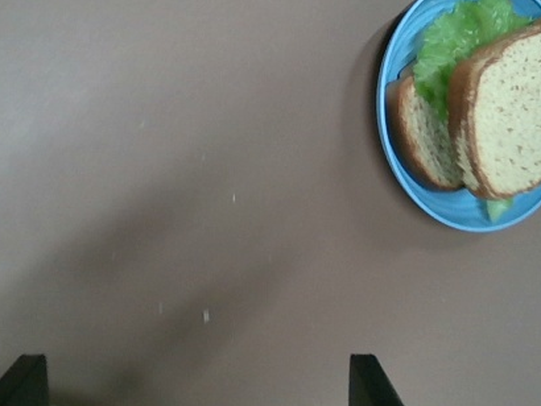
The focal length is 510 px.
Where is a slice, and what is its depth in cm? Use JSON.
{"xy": [520, 92], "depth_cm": 34.8}
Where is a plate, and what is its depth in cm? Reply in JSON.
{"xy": [458, 208], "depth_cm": 40.5}
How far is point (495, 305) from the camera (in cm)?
43.7
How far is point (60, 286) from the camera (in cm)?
31.7
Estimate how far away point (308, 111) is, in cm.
37.2
